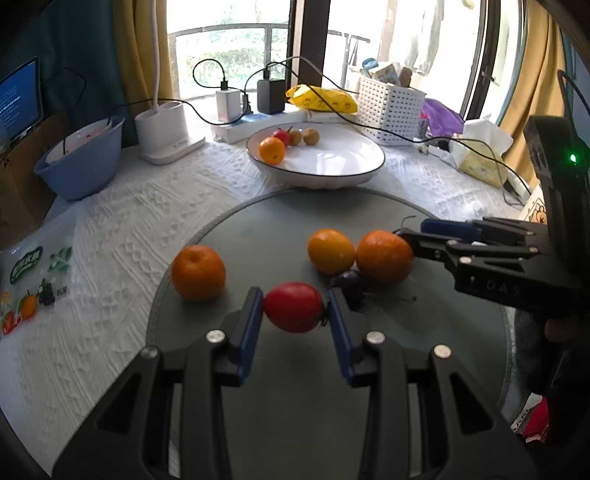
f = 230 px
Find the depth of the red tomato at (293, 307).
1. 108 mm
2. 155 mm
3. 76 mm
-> 1. 108 mm
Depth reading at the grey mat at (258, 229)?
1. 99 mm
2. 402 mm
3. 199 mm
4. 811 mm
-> 3. 199 mm
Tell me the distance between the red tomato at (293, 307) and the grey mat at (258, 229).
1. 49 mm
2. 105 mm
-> 2. 105 mm
